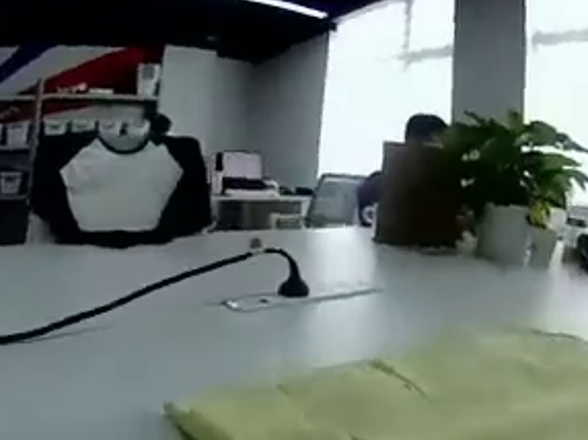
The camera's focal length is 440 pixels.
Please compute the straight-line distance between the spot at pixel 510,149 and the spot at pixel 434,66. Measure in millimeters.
2653 mm
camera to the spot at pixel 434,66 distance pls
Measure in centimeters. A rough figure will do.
323 cm
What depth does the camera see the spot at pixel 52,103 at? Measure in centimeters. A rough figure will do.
430 cm
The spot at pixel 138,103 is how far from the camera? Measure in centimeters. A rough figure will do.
483 cm
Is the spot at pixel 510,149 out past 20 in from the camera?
yes
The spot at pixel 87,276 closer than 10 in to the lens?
no
